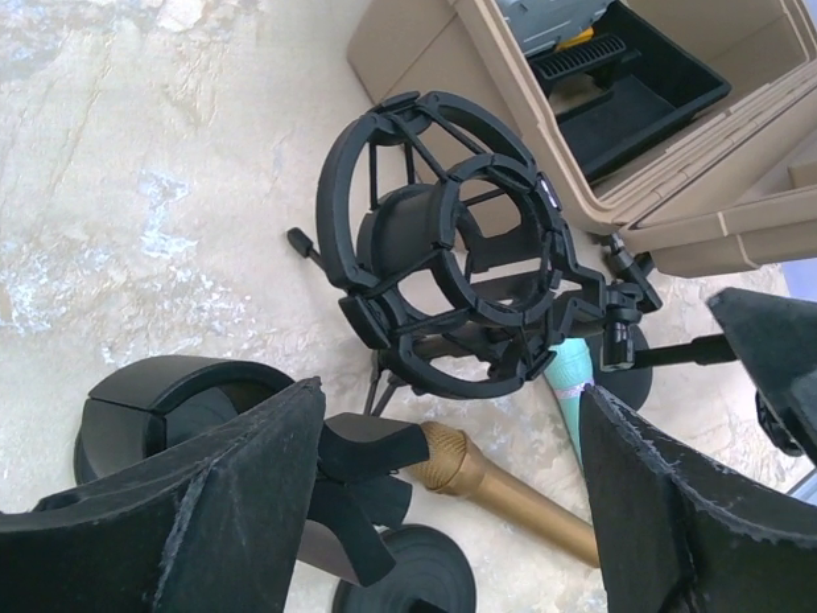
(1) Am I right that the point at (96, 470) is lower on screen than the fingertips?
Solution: Yes.
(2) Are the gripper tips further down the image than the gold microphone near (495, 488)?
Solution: No.
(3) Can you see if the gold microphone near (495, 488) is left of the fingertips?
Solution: No.
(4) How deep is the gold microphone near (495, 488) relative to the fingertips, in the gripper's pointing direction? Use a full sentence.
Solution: The approach-axis offset between the TCP and the gold microphone near (495, 488) is 9.9 centimeters.
